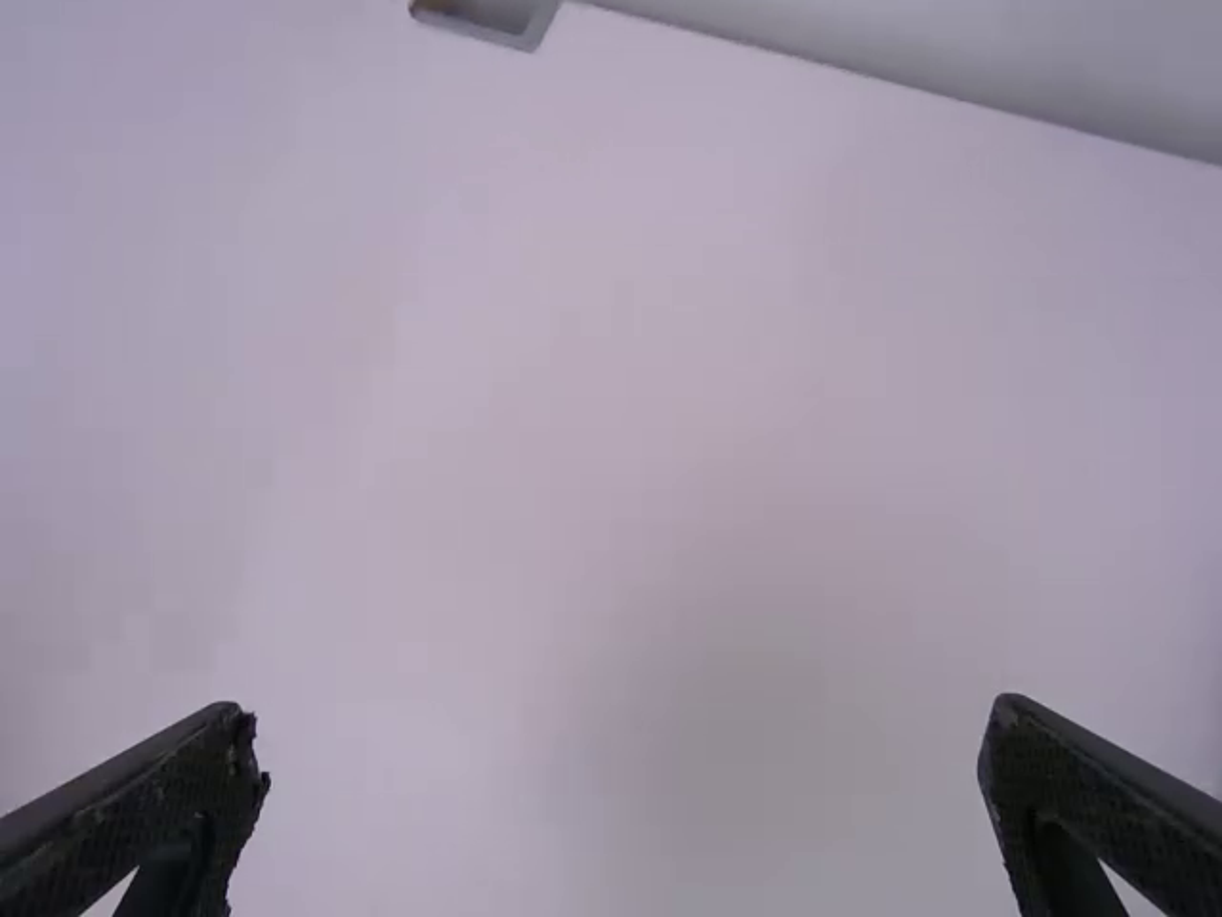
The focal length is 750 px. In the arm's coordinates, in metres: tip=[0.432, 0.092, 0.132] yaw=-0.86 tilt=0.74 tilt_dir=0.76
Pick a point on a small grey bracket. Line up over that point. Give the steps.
Small grey bracket: pixel (524, 37)
Where the gripper would land: (646, 708)
Error right in the picture ~ -0.048 m
Error up in the picture ~ 0.283 m
Picture right, in the arm's axes = (cos(yaw), sin(yaw)) = (cos(-0.86), sin(-0.86)) = (0.652, -0.758)
Picture up, in the arm's axes = (-sin(yaw), cos(yaw)) = (0.758, 0.652)
Move = error right * picture right + error up * picture up = -0.048 * (0.652, -0.758) + 0.283 * (0.758, 0.652) = (0.183, 0.221) m
New position = tip + move = (0.432, 0.092) + (0.183, 0.221) = (0.615, 0.313) m
Distance to move = sqrt(0.183**2 + 0.221**2) = 0.287 m
Already lined up (within 0.02 m)? 0.287 >= 0.02, so no
